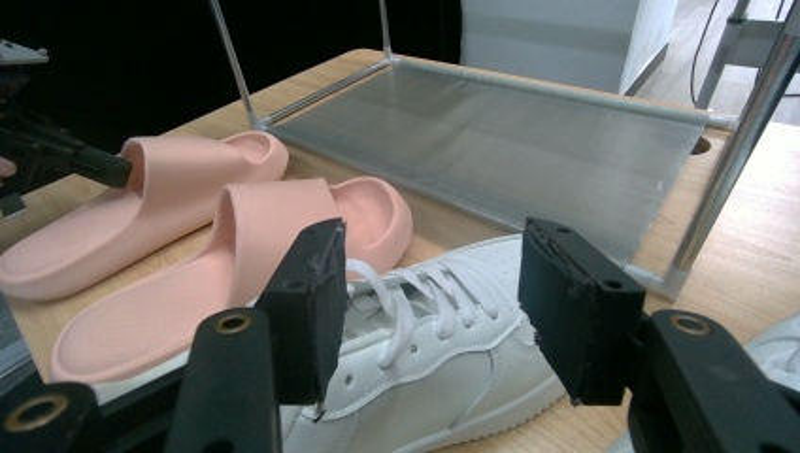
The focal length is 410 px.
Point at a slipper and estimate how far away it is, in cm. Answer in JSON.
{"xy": [131, 331], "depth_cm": 25.9}
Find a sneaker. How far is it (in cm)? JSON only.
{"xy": [442, 380], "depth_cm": 17.3}
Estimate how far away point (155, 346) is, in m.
0.250
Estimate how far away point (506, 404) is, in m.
0.199
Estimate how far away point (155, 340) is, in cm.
25.3
